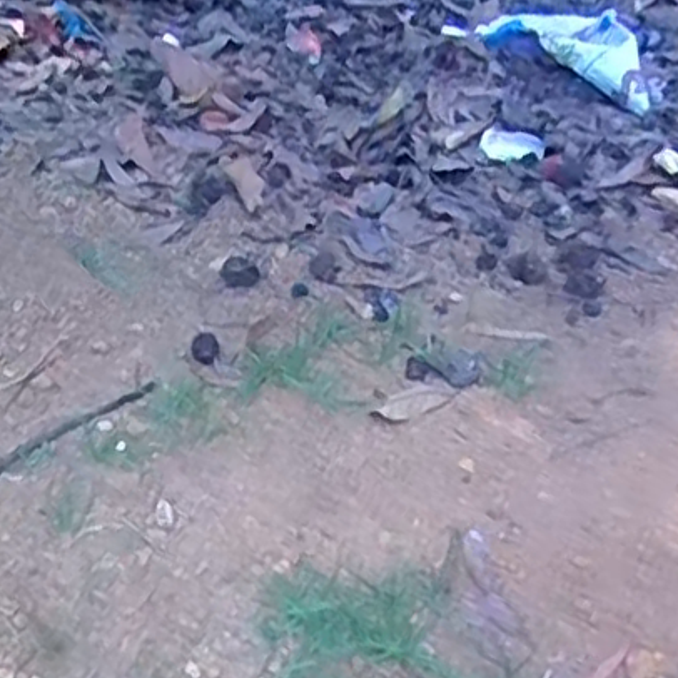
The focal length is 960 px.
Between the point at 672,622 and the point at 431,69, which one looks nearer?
the point at 672,622

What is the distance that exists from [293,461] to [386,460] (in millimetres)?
77

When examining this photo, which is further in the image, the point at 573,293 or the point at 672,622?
the point at 573,293

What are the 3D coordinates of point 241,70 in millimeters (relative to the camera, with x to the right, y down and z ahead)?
(-154, -422, 1524)

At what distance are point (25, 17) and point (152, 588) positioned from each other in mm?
1247

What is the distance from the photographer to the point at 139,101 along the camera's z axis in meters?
1.370

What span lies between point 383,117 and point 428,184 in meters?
0.142

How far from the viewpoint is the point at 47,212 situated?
1.121 metres

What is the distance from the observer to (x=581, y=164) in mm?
1279

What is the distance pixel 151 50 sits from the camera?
1.462 metres

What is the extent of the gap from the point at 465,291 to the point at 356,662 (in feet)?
1.733

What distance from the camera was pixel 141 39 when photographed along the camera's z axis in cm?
159.0

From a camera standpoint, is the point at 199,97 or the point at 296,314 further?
the point at 199,97

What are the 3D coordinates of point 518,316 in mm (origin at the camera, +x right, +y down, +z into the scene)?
(190, -24, 1010)

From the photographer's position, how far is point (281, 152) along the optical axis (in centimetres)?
128.3

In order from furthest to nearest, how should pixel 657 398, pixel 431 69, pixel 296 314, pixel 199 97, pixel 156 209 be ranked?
1. pixel 431 69
2. pixel 199 97
3. pixel 156 209
4. pixel 296 314
5. pixel 657 398

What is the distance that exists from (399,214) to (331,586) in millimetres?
616

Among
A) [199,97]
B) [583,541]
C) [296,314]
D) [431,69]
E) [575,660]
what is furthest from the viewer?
[431,69]

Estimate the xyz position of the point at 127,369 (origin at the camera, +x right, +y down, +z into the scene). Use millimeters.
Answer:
(-197, 29, 901)

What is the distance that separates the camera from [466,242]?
1158 mm

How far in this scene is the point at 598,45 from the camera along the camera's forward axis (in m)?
1.470

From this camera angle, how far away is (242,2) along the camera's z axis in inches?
71.64

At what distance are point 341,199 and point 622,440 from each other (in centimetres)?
51.7
